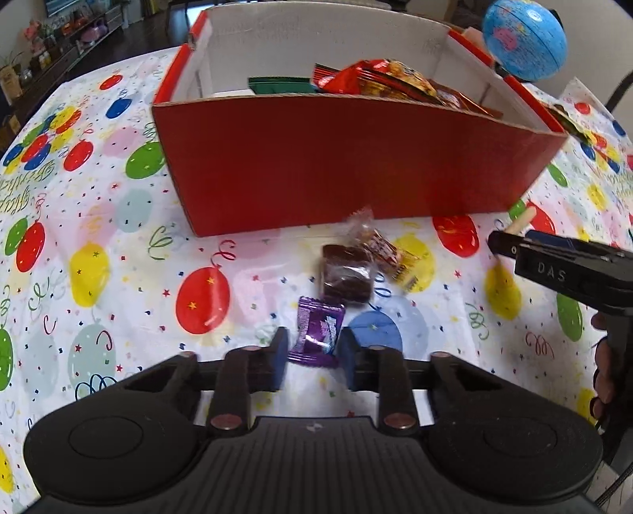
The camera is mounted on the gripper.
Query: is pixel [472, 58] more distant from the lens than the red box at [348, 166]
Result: yes
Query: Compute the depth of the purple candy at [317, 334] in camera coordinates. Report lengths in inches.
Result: 6.3 inches
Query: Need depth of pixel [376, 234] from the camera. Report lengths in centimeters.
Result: 19.1 centimeters
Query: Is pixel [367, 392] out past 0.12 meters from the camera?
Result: yes
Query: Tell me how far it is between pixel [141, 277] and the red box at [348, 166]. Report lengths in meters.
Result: 0.153 meters
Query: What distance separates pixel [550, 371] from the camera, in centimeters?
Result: 17.1 centimeters
